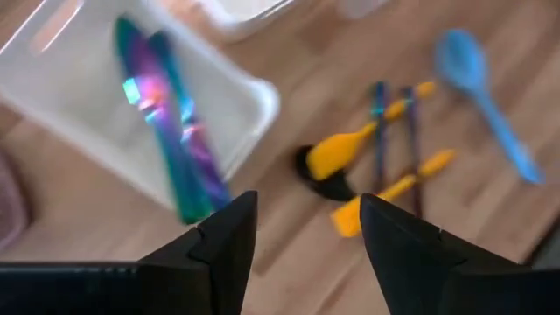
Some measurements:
Pick the nearer of point (512, 108) and point (227, 256).
Answer: point (227, 256)
Point (227, 256) is how far from point (33, 35)?
Answer: 27.8 centimeters
Where along the depth axis is point (33, 35), counting from the camera?
Answer: 22.9 centimeters
What distance separates point (263, 279) from the camera?
Answer: 35.3 centimeters
Which is the closer of the two, point (309, 295) or point (416, 269)?
Answer: point (416, 269)
Give me the depth of point (284, 91).
Answer: 34.3 centimeters
